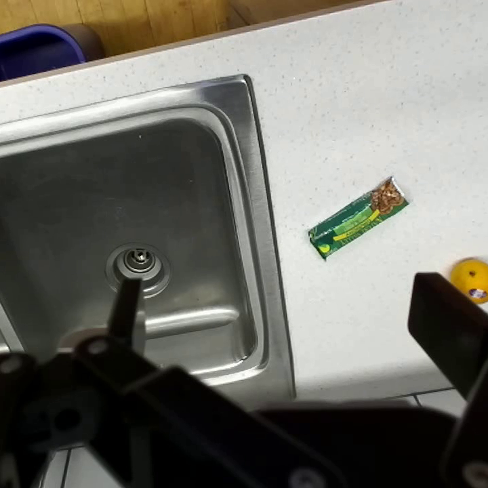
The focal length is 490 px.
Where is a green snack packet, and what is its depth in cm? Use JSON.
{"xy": [359, 219], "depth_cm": 65.8}
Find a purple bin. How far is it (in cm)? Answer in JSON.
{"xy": [16, 64], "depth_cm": 91.4}
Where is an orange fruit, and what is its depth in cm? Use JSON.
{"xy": [476, 280], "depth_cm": 68.8}
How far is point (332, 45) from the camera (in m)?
0.545
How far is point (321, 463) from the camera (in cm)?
7.2
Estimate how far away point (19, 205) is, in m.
0.781
